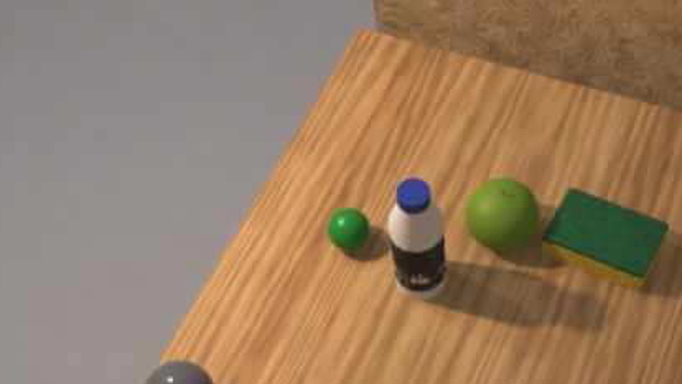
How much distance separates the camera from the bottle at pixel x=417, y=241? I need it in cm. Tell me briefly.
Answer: The depth is 97 cm.
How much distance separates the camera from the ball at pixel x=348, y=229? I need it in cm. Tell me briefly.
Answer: The depth is 106 cm.
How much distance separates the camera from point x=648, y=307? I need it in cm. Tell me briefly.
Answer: The depth is 102 cm.
